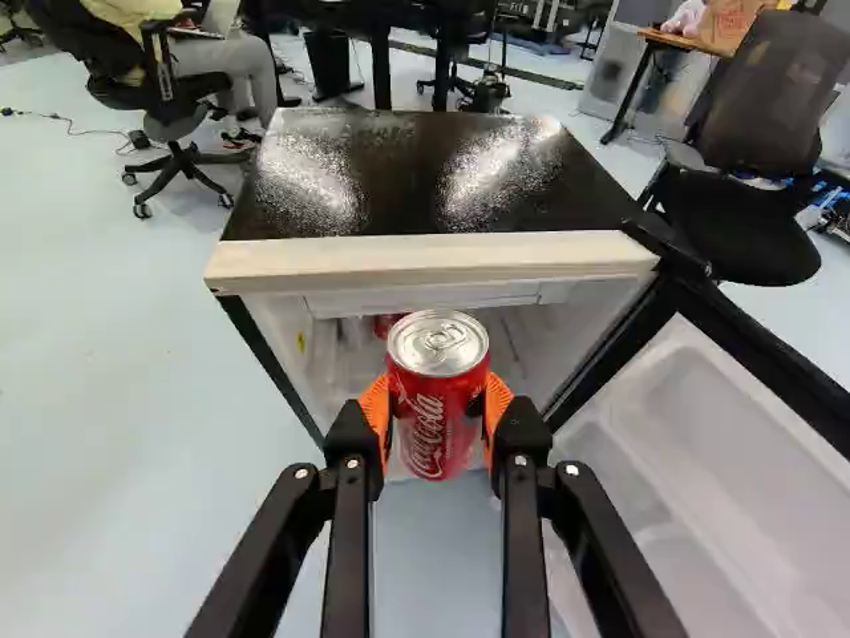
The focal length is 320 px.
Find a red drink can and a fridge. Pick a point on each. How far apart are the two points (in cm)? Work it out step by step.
Red drink can: pixel (438, 348), depth: about 13.8 cm
Fridge: pixel (709, 431), depth: about 31.9 cm
Gap in the image plane: about 29.5 cm
Depth gap = 31.9 - 13.8 = 18.1 cm
Total distance = sqrt(gap in the image plane^2 + depth gap^2) = sqrt(29.5^2 + 18.1^2) = 34.6 cm
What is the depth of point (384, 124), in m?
0.472
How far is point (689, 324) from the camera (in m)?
0.316
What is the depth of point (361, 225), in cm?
31.8
